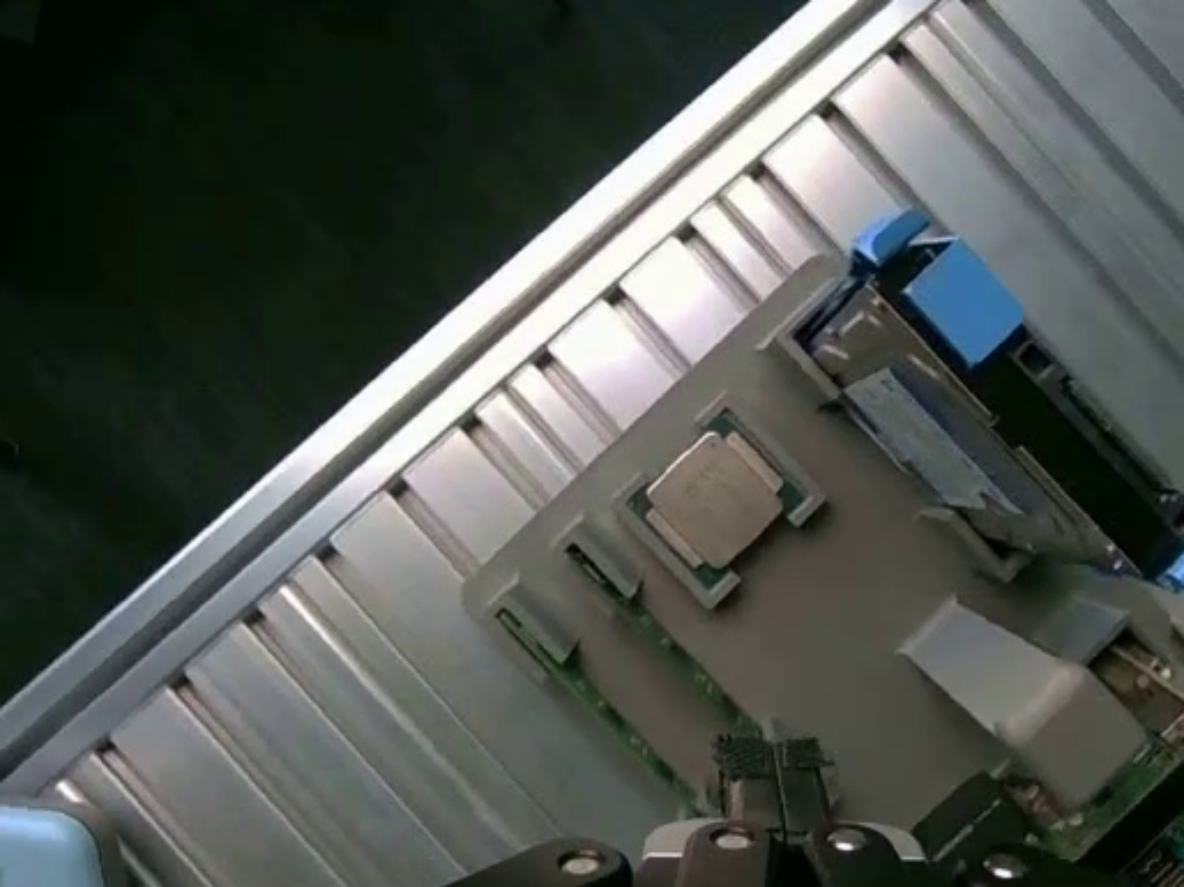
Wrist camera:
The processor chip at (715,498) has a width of 50 mm.
